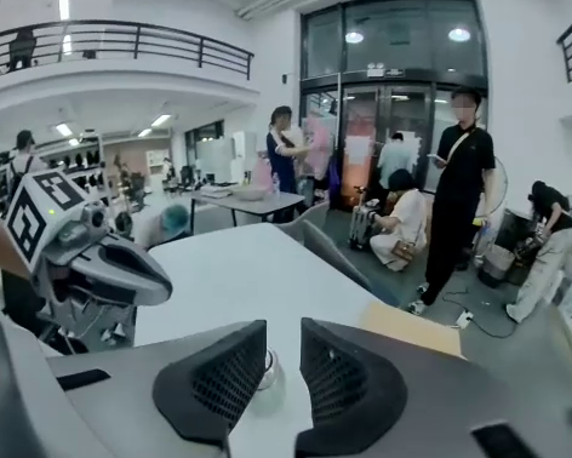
Give the depth of the spot at (266, 64) relative to the camera. Answer in meters.
3.84

Estimate the distance between the camera and the spot at (291, 259). Answer in meters.
0.68

Which is nearer to the camera, would you say: the spot at (423, 310) or the spot at (266, 68)?
spot at (423, 310)

The spot at (159, 124) — depth (meters)?
4.31

which is deeper the spot at (293, 394) or the spot at (130, 275)
spot at (293, 394)

